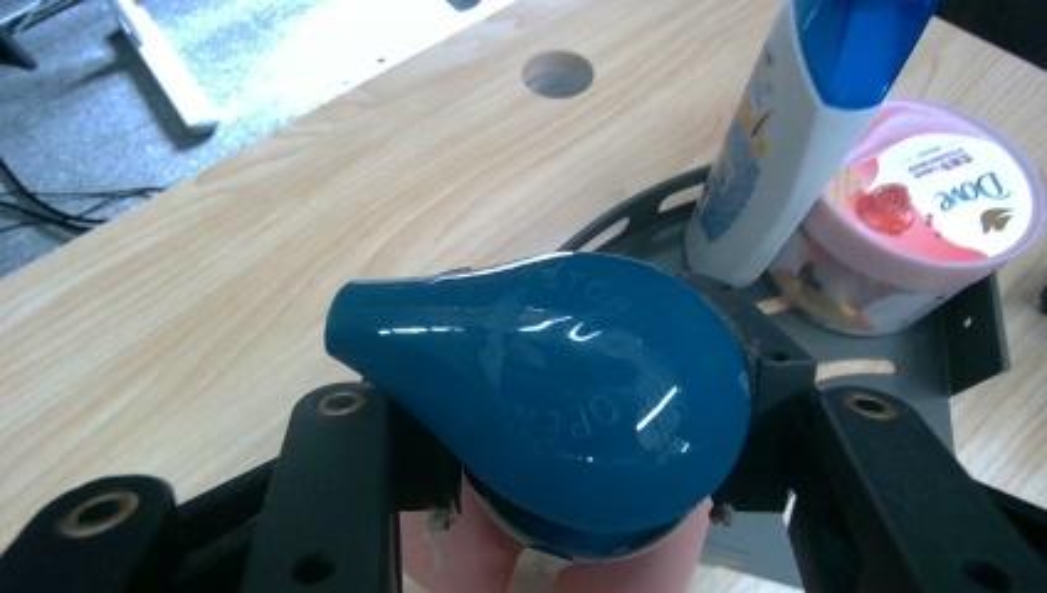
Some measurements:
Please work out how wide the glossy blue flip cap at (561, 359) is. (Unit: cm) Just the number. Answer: 4.6
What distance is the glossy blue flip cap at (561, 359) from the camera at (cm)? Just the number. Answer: 6.9
